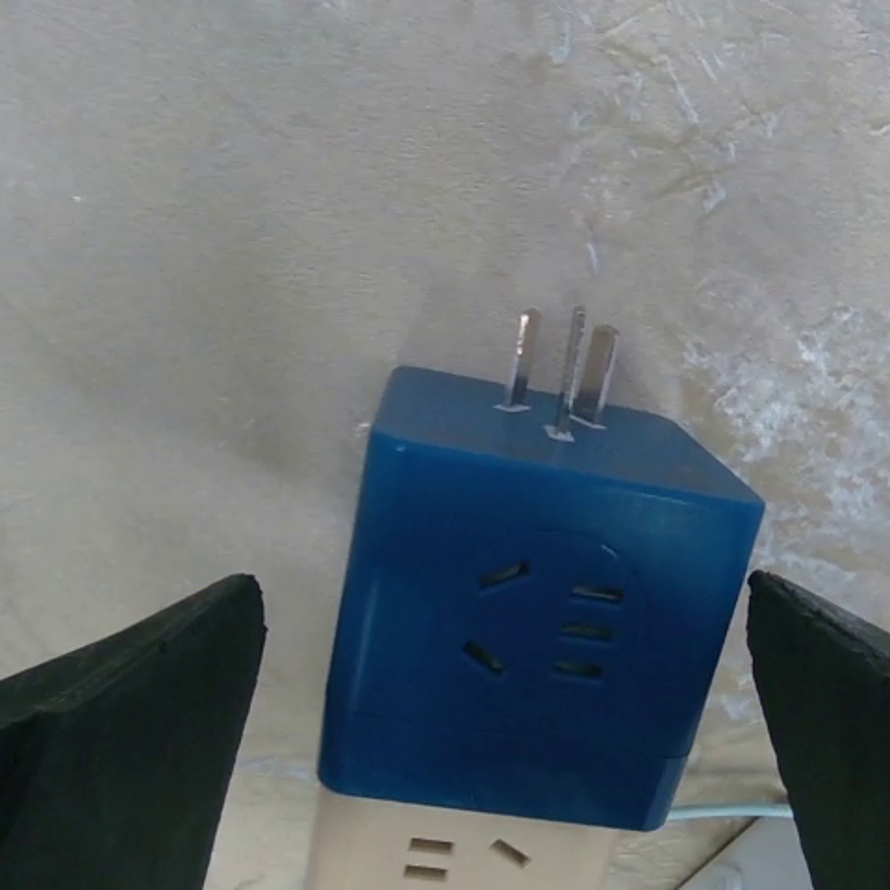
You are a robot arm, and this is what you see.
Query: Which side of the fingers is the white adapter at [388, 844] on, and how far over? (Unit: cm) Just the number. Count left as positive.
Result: 2.1
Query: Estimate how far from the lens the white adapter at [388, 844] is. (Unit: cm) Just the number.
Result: 14.3
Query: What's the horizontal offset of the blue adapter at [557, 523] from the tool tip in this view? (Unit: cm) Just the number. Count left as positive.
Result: -0.8
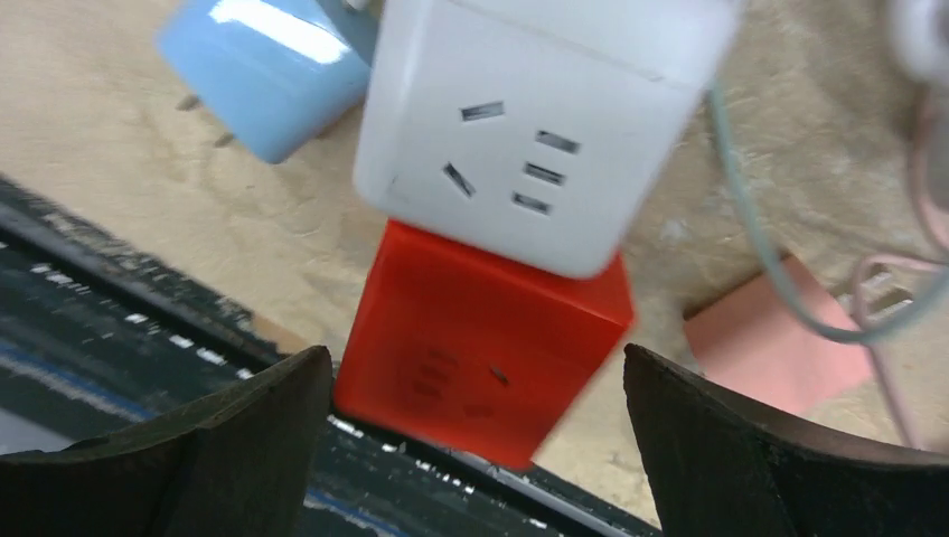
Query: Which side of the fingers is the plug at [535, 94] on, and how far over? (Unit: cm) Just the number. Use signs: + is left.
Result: -1.1
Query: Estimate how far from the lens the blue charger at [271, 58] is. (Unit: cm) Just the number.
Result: 11.3
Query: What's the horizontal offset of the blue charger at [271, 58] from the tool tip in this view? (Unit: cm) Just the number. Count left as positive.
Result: 4.8
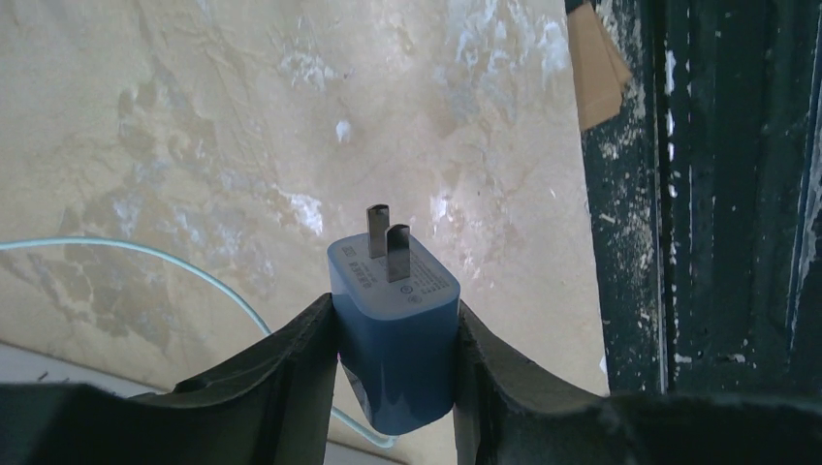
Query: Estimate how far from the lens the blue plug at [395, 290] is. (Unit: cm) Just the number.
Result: 10.8
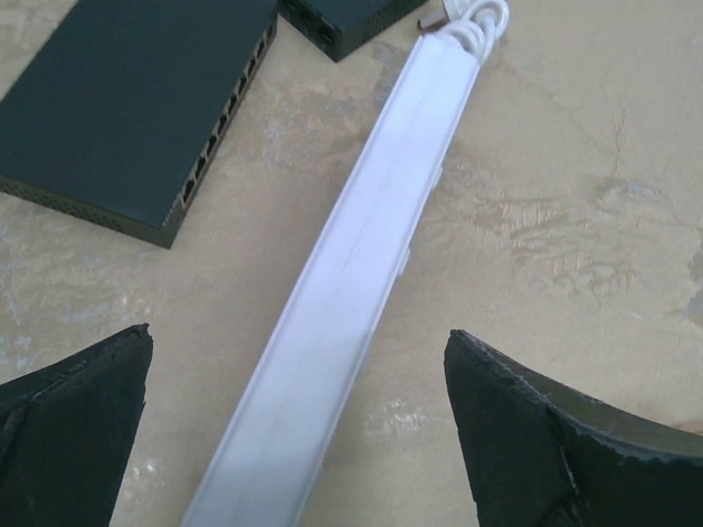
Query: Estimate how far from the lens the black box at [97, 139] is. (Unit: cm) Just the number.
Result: 22.9
